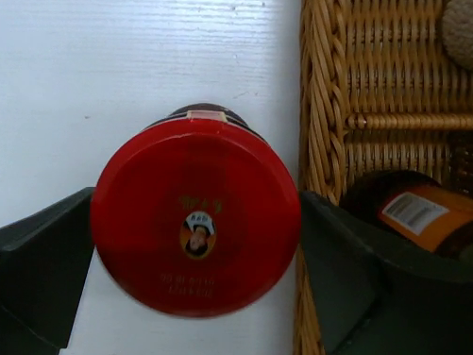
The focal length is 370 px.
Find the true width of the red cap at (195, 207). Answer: 0.064 metres
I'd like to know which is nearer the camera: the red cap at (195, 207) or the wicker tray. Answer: the red cap
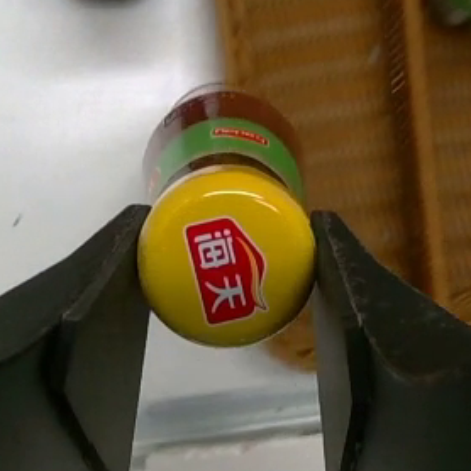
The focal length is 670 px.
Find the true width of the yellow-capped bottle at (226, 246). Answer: 0.029 metres
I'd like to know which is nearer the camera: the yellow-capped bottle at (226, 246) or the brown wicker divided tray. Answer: the yellow-capped bottle
